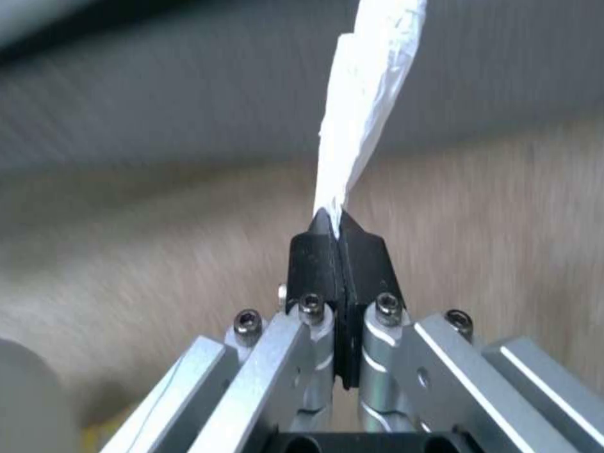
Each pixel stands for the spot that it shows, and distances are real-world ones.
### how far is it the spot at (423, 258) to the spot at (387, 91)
30.0cm.

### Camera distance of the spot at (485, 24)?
26.2cm.

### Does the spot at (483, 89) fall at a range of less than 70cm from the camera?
Yes.

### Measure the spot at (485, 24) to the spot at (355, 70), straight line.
20.5cm.

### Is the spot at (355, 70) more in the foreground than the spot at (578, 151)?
Yes.

